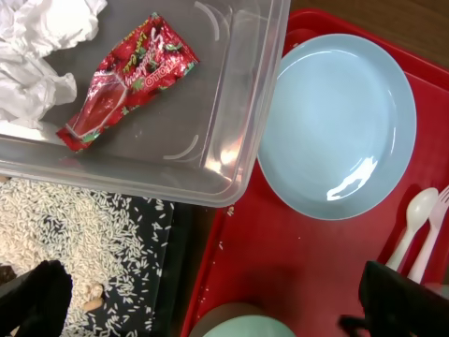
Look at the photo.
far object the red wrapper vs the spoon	The spoon.
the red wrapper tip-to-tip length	132 mm.
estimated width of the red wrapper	45 mm.
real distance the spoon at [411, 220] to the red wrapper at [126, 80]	347 mm.
